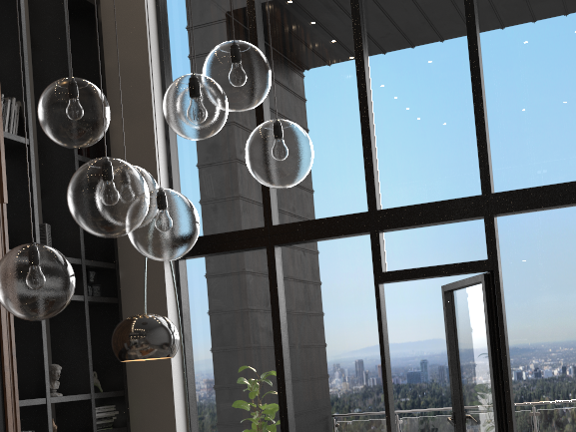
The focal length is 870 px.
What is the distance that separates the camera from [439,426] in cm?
1078

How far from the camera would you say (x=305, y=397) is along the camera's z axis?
667 cm

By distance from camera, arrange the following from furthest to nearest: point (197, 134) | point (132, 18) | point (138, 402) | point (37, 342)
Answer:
1. point (132, 18)
2. point (138, 402)
3. point (37, 342)
4. point (197, 134)

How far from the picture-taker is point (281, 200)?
697 cm

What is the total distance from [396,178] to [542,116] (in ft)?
3.73

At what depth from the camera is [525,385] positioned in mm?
6019

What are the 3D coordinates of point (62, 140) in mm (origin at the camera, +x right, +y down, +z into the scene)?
(-757, -249, 3038)

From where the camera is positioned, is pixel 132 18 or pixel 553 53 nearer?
pixel 553 53

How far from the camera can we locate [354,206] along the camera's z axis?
671 cm

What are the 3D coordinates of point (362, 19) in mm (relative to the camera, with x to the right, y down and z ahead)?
(574, -1476, 6835)

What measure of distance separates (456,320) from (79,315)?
2.93m

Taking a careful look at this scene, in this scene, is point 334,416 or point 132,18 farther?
point 132,18

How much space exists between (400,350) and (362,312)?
59.1 feet

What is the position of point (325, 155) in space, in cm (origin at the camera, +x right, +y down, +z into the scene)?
(30, -46, 687)

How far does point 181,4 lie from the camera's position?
756cm

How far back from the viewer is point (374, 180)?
6572mm

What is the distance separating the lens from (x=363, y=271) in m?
6.62

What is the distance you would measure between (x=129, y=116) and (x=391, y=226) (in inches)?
93.8

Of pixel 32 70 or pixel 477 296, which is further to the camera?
pixel 32 70

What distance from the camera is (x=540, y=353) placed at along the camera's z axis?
6012 mm

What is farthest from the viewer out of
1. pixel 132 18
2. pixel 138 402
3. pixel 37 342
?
pixel 132 18

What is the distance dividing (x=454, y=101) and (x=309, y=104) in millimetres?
1149

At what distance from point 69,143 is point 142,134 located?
4.24 meters
